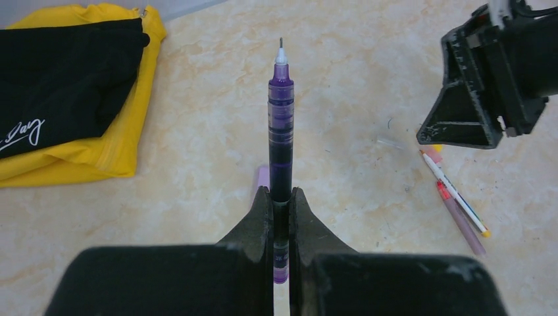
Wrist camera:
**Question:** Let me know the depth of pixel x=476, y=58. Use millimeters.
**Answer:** about 209 mm

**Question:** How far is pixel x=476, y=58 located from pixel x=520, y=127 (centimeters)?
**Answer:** about 6.2 cm

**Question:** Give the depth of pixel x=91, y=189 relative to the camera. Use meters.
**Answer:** about 0.390 m

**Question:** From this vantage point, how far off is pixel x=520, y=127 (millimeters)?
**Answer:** about 212 mm

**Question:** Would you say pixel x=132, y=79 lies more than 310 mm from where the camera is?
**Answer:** yep

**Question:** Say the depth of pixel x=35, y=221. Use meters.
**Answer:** about 0.376 m

